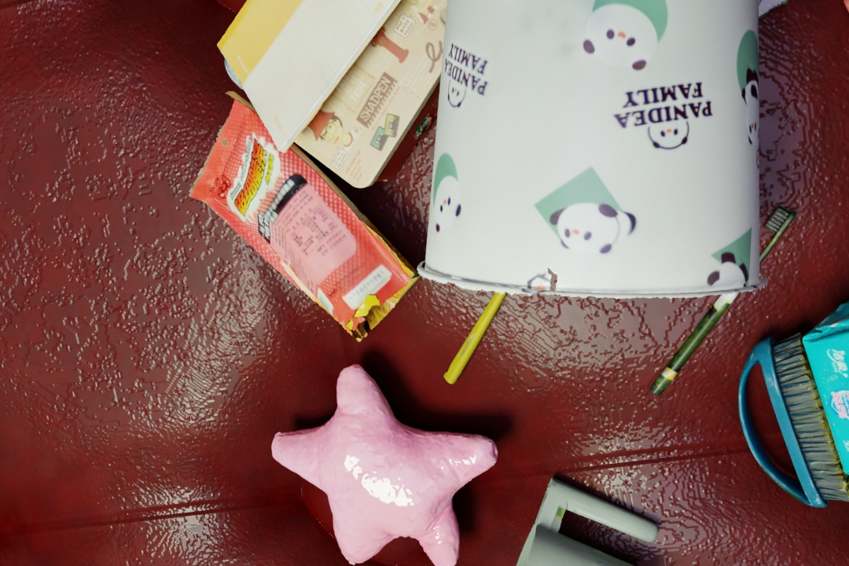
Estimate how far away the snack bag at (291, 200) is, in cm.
60.7
